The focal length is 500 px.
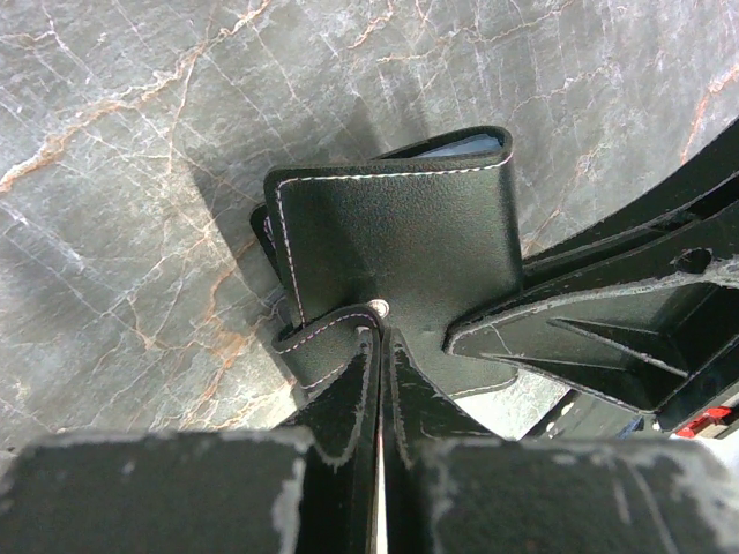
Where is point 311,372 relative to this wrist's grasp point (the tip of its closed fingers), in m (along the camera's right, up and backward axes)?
(-0.022, -0.011, -0.012)

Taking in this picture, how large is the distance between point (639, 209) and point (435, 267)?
0.072 m

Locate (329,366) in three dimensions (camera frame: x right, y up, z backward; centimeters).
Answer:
(-1.3, -2.9, -16.1)

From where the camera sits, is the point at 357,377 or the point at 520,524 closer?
the point at 520,524

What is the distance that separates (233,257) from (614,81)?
214 mm

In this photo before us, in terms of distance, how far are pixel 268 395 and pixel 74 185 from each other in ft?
0.280

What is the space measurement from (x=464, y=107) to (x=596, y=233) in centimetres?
7.1

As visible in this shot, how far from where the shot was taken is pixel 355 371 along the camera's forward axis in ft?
0.355

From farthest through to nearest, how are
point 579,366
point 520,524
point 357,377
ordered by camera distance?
1. point 579,366
2. point 357,377
3. point 520,524

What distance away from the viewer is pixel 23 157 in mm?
119

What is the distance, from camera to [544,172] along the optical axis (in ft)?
0.753

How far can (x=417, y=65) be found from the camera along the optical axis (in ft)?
0.582

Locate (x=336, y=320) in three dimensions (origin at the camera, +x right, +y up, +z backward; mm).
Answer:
(-10, -13, -149)

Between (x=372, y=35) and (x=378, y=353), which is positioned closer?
(x=378, y=353)

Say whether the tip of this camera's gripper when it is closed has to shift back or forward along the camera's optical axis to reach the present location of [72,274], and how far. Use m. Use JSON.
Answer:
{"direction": "back", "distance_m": 0.020}

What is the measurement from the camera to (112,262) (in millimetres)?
134

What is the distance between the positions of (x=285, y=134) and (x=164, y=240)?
0.157 ft

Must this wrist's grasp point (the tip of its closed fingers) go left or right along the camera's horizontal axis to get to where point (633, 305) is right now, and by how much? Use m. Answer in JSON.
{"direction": "right", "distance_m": 0.082}

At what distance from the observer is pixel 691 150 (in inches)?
12.23

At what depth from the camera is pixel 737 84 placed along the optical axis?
0.334 m

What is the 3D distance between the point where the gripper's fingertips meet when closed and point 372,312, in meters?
0.009

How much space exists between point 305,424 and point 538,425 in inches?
8.73

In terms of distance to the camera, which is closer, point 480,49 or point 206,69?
point 206,69

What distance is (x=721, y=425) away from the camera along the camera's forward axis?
15.9cm

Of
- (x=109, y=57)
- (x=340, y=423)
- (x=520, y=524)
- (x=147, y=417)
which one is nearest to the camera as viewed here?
(x=520, y=524)

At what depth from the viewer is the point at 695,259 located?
138 millimetres

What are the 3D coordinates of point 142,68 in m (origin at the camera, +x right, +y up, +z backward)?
(-0.058, 0.053, -0.129)
